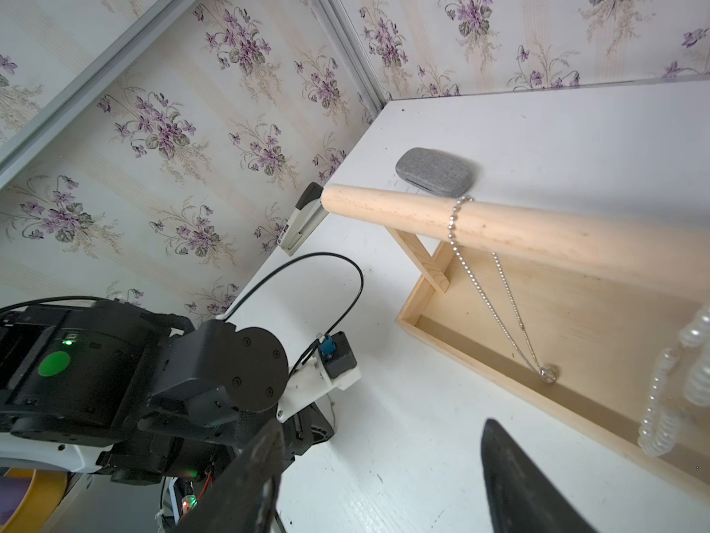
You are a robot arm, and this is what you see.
| claw tip to the grey case at <436, 171> distance (inches) | 17.6 |
| sideways move to the jewelry display stand at <601, 312> (inches) | 8.8 right |
| depth to the jewelry display stand at <601, 312> (inches) | 11.7 |
